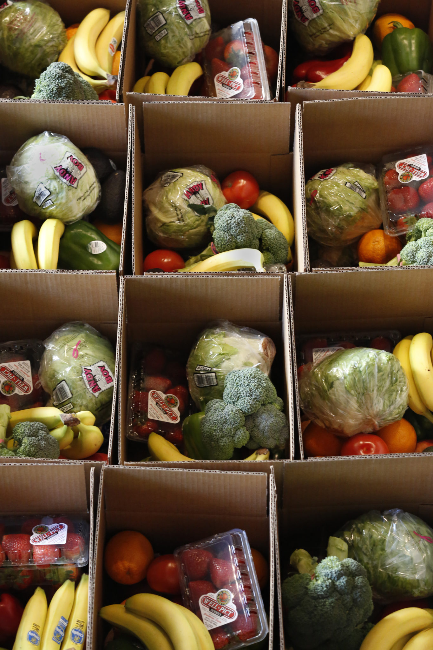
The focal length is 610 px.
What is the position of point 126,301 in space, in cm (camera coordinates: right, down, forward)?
(-24, -6, 162)

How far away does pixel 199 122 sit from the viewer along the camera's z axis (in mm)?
1828

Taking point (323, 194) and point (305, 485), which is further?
point (323, 194)

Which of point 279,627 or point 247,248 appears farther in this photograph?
point 247,248

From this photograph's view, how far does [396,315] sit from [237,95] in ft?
2.91

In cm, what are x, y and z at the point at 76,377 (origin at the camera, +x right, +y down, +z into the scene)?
(-36, 13, 154)

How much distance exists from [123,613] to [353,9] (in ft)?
6.34

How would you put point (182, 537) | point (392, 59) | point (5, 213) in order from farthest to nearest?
point (392, 59) > point (5, 213) > point (182, 537)

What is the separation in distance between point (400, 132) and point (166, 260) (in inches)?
33.7

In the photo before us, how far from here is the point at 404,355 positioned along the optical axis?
1639 mm

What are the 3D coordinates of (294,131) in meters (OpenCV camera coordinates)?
(0.24, -0.60, 1.87)

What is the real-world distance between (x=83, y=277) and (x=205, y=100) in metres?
0.68

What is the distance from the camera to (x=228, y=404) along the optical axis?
148 centimetres

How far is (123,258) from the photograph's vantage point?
64.7 inches

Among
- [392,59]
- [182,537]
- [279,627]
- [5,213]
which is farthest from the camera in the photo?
[392,59]

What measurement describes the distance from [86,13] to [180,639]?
6.60 ft

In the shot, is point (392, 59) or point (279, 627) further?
point (392, 59)

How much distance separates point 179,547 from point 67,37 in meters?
1.69

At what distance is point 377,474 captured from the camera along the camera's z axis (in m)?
1.39

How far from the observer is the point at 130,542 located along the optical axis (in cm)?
138

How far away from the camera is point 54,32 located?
199 cm

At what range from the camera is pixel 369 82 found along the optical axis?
204cm

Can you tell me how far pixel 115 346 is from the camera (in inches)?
68.2
